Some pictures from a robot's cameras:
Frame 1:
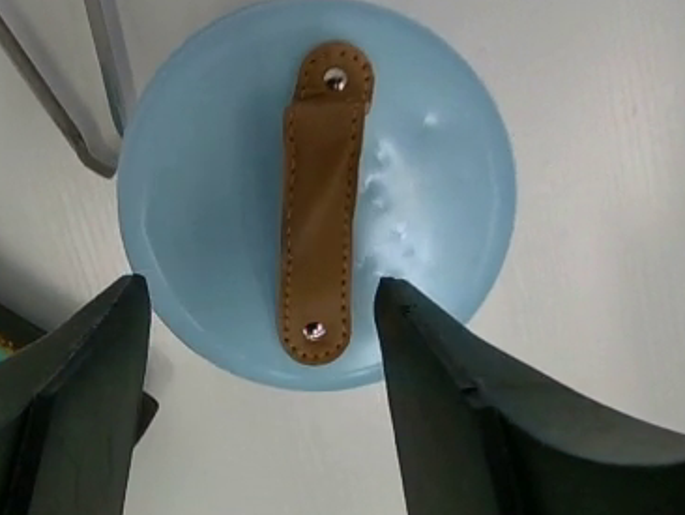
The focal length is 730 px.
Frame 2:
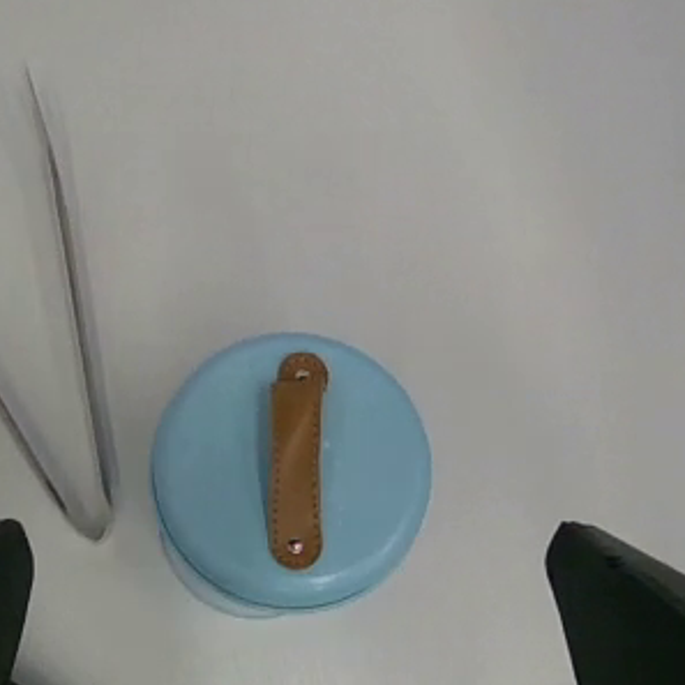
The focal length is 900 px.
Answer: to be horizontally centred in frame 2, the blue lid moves right.
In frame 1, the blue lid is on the left.
